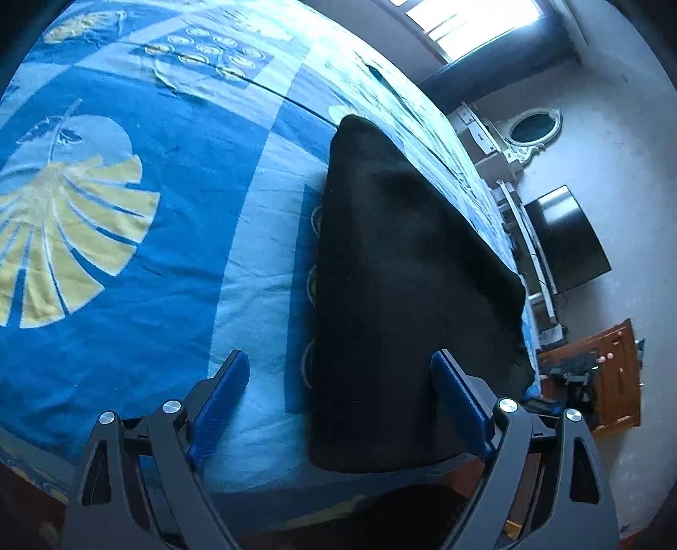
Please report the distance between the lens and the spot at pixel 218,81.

Roughly 16.8 centimeters.

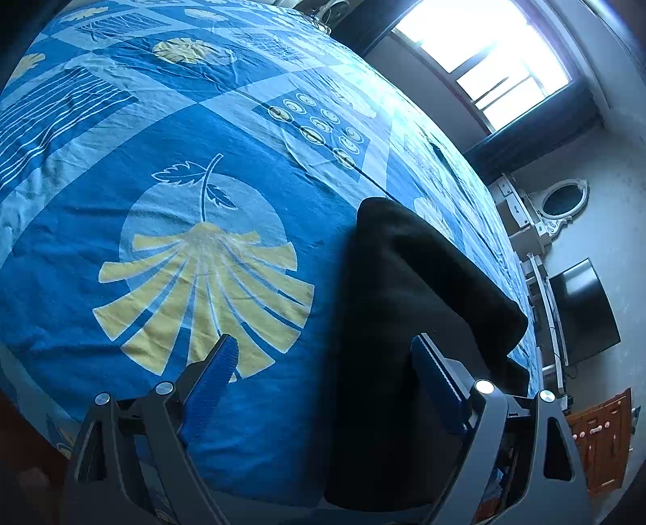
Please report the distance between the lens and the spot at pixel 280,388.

Roughly 12.2 centimeters.

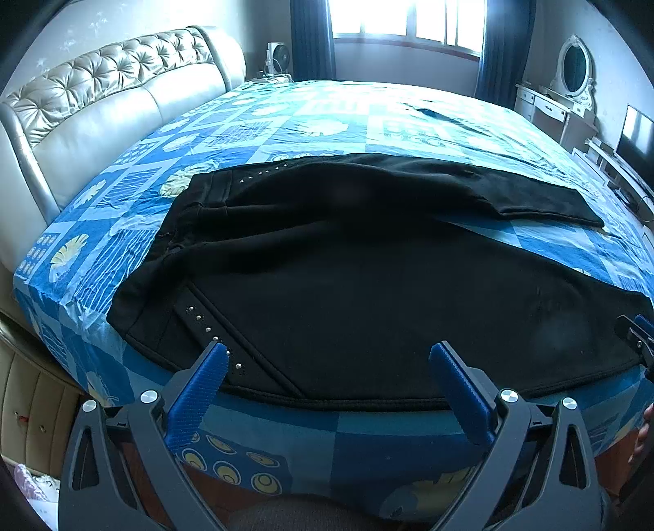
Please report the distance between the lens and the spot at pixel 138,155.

Roughly 60.0 centimeters.

